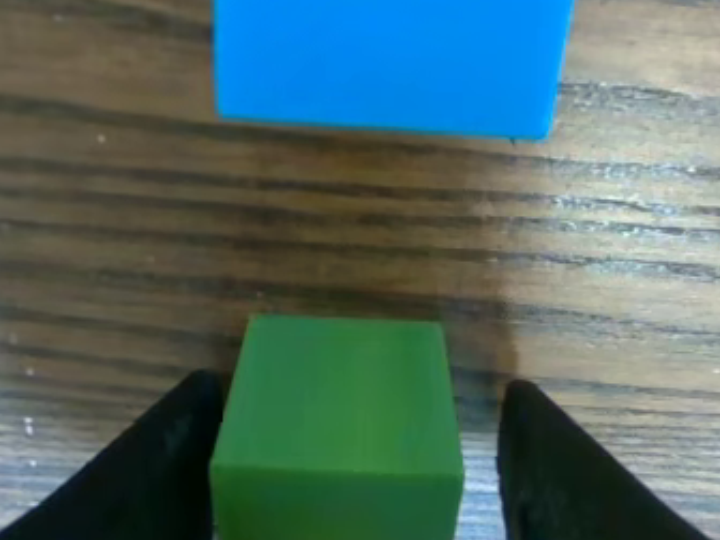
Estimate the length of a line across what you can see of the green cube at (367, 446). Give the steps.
Actual size ~ 2.6 cm
Edges: (217, 446), (459, 446)
Size in the image = 459 - 217 = 242 px
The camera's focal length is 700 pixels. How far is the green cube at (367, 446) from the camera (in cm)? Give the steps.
Distance from the camera = focal length * actual size / size in the image = 700 * 2.6 / 242 = 7.5 cm
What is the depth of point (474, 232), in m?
0.088
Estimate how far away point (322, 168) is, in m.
0.085
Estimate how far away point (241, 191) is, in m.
0.086
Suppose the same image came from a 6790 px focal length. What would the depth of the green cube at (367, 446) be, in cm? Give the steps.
Distance from the camera = focal length * actual size / size in the image = 6790 * 2.6 / 242 = 73.0 cm
